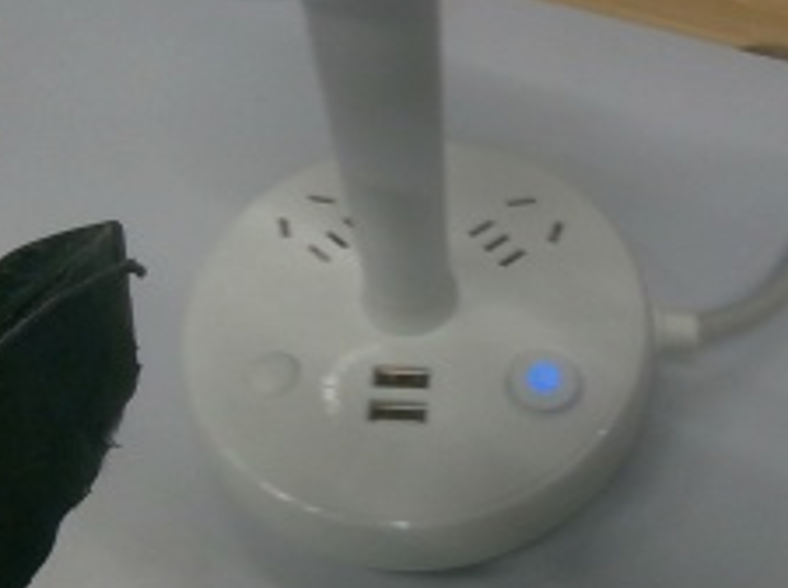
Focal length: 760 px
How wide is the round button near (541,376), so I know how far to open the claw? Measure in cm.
1.5 cm

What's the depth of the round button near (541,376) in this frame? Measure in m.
0.171 m

